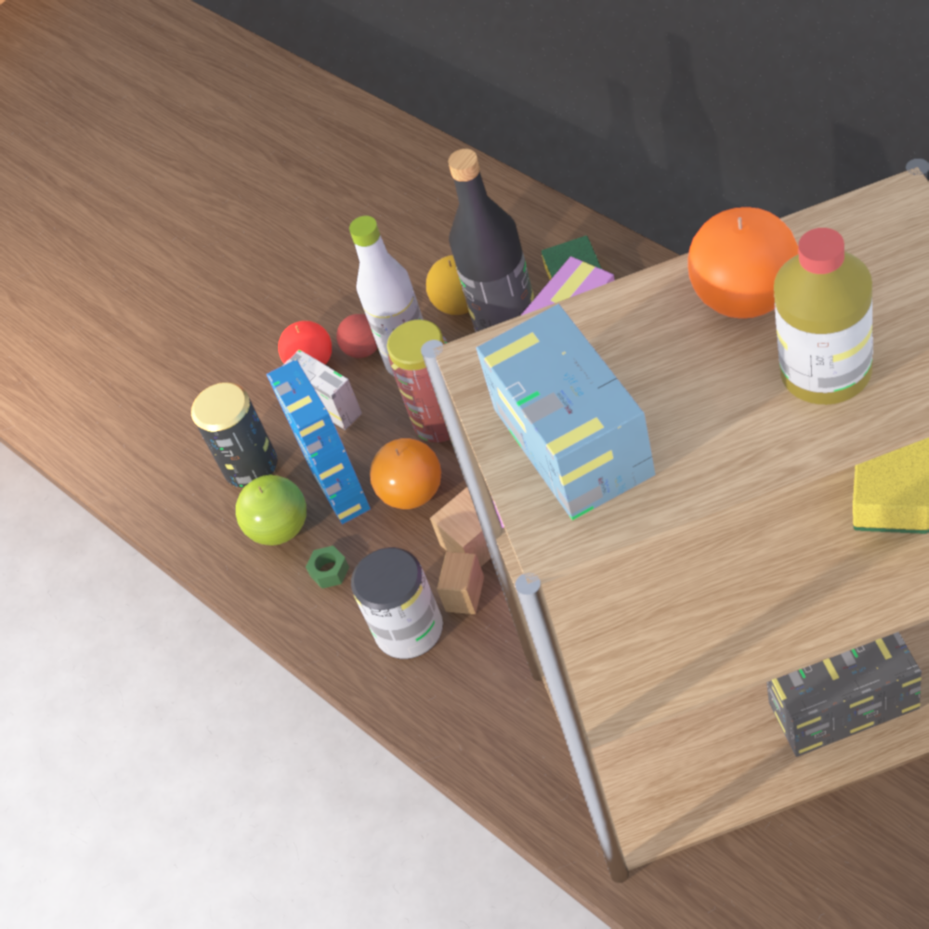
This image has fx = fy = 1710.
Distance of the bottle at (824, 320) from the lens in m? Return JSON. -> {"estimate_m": 1.15}
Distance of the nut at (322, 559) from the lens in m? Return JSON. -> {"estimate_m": 1.88}
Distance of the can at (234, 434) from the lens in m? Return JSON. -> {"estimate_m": 1.89}
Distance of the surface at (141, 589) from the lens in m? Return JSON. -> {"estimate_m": 2.72}
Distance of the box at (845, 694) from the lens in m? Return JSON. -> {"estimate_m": 1.59}
